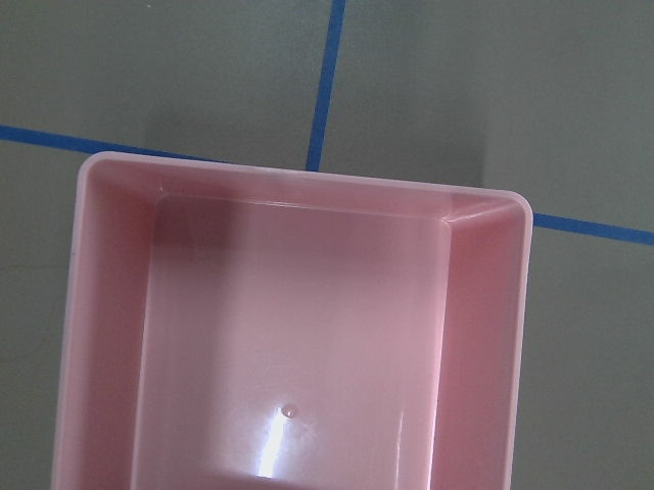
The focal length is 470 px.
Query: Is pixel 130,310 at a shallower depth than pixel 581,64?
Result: yes
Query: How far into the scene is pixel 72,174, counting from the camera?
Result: 344 millimeters
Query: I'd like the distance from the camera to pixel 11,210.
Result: 341 millimeters
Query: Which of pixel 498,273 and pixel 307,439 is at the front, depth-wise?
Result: pixel 498,273
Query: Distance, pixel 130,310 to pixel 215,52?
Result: 196 millimeters
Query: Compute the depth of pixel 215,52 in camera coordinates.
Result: 350 millimeters
